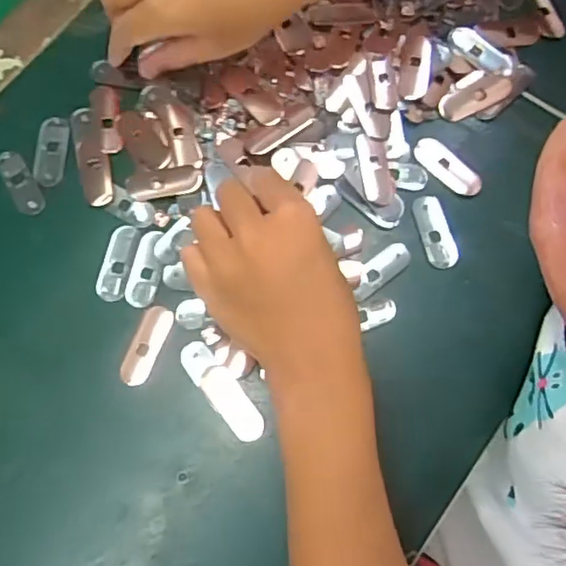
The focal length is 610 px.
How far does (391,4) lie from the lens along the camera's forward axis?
41.9 cm

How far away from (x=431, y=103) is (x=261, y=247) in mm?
188

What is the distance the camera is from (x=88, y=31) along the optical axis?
0.43 meters

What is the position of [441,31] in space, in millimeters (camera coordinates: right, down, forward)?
(111, -176, 425)

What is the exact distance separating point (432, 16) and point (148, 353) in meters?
0.30

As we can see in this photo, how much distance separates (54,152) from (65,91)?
4.5 cm

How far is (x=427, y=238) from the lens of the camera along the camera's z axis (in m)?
0.39

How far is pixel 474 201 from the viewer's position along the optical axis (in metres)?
0.40

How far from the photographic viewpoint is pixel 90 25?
435 mm

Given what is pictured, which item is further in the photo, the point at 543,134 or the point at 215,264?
the point at 543,134

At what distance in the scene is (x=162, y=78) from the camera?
1.361 ft

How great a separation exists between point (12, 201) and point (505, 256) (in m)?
0.32

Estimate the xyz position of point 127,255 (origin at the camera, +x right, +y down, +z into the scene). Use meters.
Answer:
(-0.100, -0.018, 0.388)

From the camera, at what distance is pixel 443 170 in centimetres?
40.5

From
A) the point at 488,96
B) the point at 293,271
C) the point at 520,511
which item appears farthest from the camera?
the point at 488,96

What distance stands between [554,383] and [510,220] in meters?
0.12

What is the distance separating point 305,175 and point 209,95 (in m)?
0.09

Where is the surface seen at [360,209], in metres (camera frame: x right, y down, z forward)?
(0.050, -0.048, 0.396)

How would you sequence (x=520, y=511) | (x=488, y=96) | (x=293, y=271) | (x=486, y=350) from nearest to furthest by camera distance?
(x=293, y=271) → (x=520, y=511) → (x=486, y=350) → (x=488, y=96)

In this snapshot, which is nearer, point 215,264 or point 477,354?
point 215,264

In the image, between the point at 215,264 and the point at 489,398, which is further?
the point at 489,398

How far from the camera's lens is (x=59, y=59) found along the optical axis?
42.7 cm

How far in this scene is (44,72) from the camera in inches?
16.79
